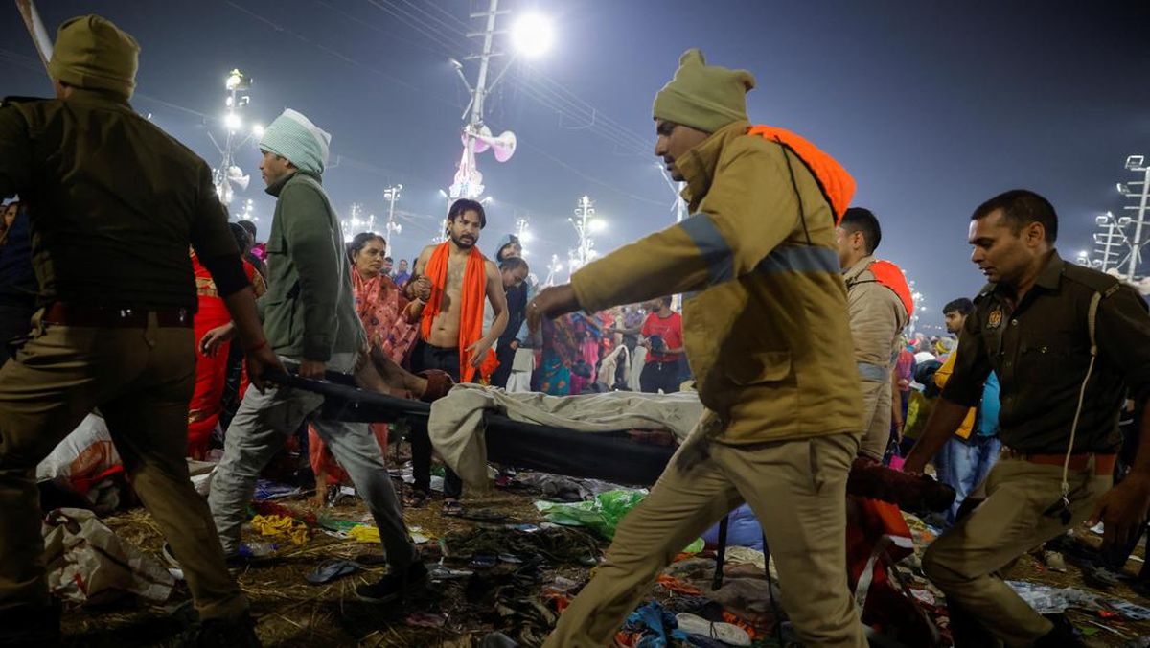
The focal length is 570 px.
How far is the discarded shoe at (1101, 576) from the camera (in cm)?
528.1
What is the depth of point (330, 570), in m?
3.49
